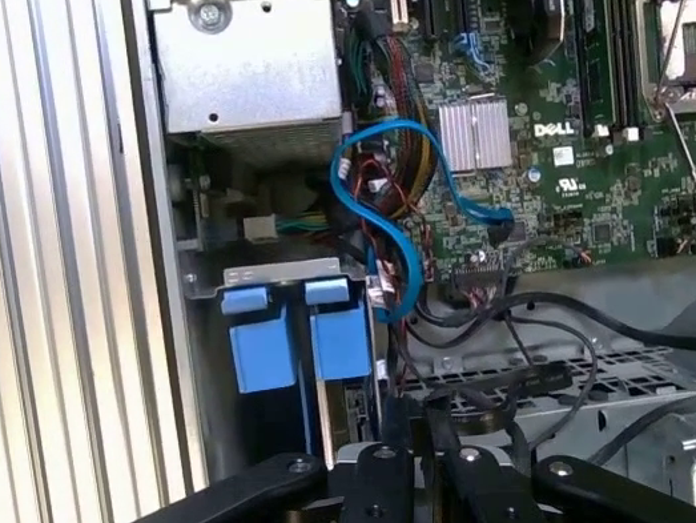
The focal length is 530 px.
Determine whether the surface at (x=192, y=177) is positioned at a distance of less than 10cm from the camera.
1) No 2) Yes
1
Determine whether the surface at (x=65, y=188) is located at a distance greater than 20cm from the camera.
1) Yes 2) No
1
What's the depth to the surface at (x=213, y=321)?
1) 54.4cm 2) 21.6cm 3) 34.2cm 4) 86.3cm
2
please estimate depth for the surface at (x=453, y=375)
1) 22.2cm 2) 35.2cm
2
